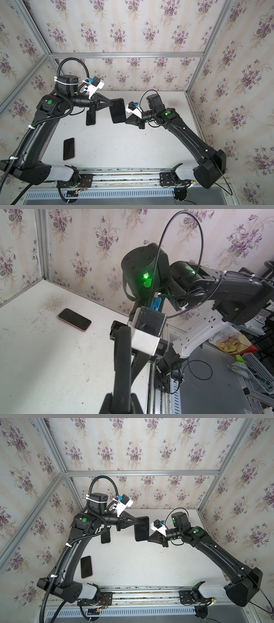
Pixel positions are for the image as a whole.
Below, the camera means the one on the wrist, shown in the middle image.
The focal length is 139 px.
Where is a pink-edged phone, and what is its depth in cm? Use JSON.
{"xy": [75, 319], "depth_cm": 66.9}
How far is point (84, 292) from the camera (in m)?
0.890
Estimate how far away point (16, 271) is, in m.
0.670
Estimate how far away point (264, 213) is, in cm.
50.0
